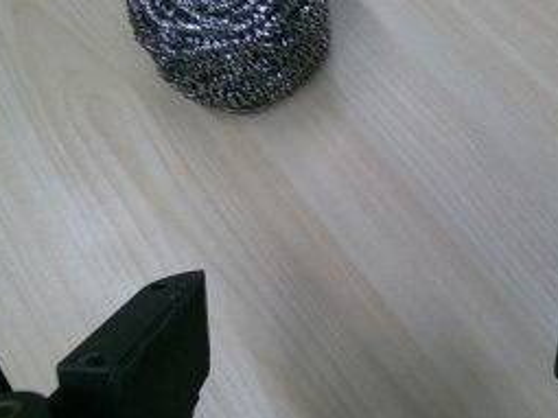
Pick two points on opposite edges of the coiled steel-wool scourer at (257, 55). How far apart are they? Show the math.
Actual size ≈ 4.9 cm
Edge pixels: (152, 55), (322, 55)
Size in pixels = 322 - 152 = 170 px
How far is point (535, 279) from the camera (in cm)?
13.7
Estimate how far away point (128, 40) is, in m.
0.17
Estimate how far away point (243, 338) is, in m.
0.14
